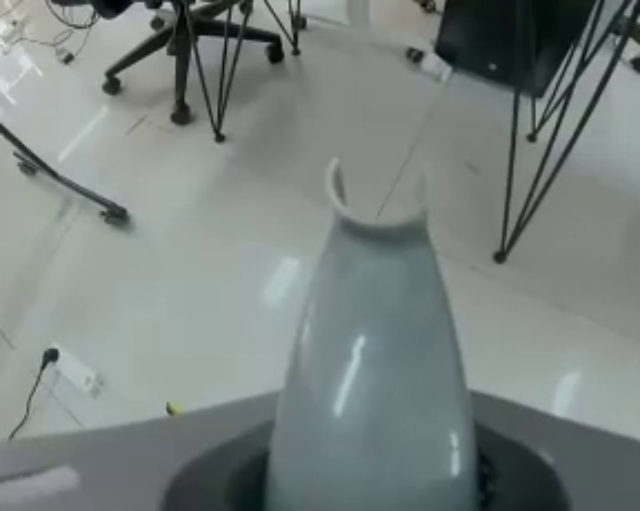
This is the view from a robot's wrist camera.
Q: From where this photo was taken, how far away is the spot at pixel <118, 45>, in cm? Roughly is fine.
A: 123 centimetres
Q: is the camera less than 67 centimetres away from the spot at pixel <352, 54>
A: no
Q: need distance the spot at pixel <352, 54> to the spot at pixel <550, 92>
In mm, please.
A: 729 millimetres
